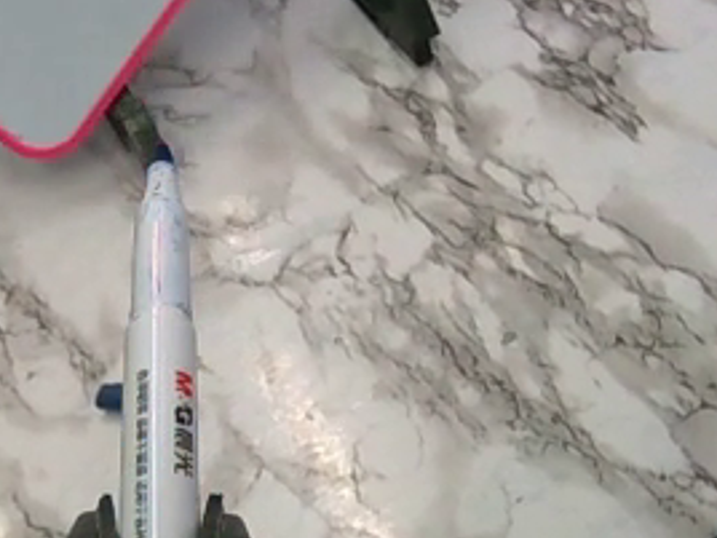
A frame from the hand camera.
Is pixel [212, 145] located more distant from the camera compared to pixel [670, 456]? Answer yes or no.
yes
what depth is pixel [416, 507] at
40 centimeters
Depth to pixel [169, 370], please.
14 centimeters
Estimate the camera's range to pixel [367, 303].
46 centimeters
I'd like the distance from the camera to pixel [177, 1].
47 centimeters
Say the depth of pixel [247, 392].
44 centimeters
